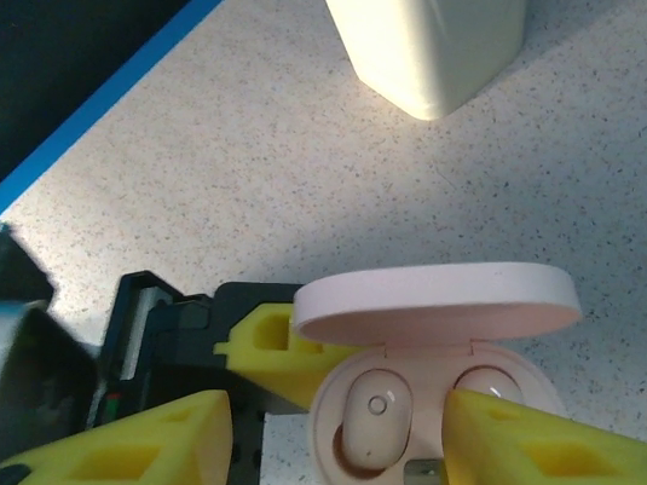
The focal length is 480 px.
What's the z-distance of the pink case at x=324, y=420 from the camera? 0.113 metres
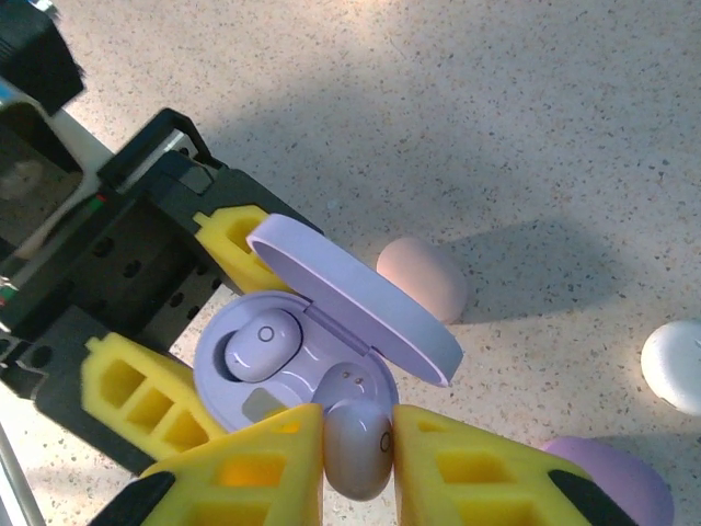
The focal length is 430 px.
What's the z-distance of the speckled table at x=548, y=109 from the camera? 0.302 metres
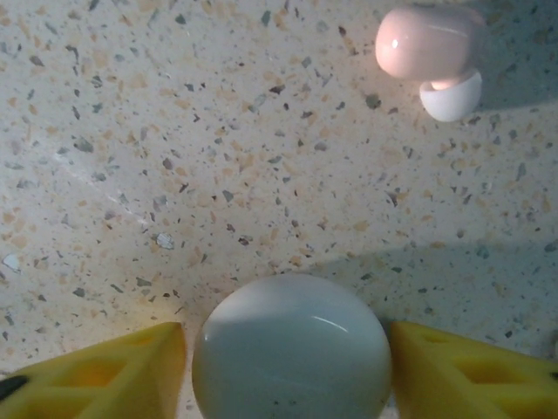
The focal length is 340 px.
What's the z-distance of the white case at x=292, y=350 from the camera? 0.078 metres
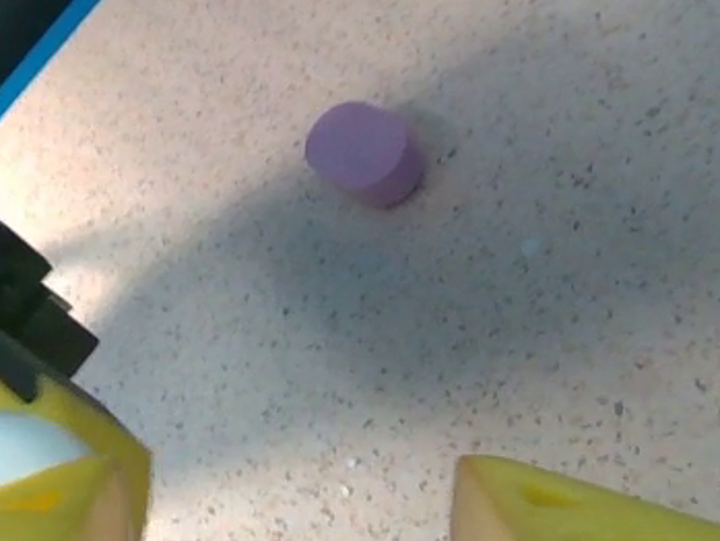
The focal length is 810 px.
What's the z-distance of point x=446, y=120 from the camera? 0.378 metres
